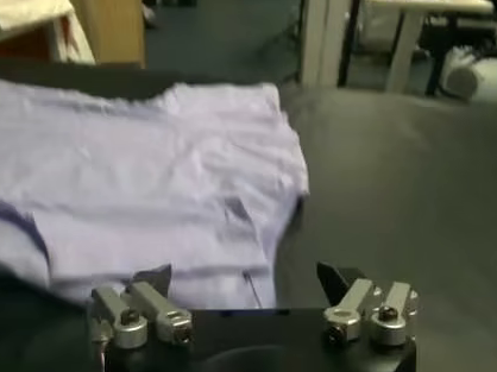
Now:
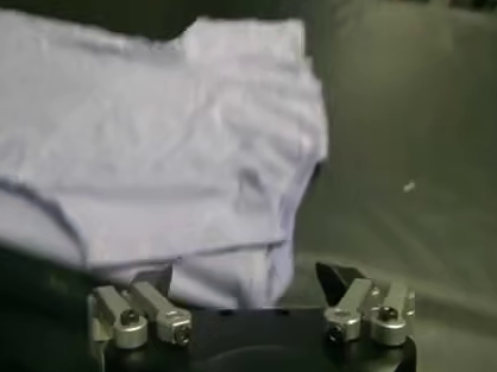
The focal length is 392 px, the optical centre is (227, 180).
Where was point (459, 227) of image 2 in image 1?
[482, 296]
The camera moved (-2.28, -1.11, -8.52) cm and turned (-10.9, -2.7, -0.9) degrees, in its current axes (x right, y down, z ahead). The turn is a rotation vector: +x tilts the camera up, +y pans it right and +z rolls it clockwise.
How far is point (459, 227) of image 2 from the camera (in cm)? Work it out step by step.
Same point in image 1: (482, 296)
Lens distortion: small
Corrected for the turn = (482, 296) rotated by (10.9, 2.7, 0.9) degrees = (497, 225)
Parallax in x = 497 − 459 = 38 px
Pixels from centre = 497 − 227 = 270 px
Depth = (focal length × move right − pixels from centre × move ahead) / parallax = (392 × (-2.28) − 270 × (-8.52)) / 38 = (-893.76 − (-2300.4)) / 38 = 1406.64 / 38 = 37.0 cm
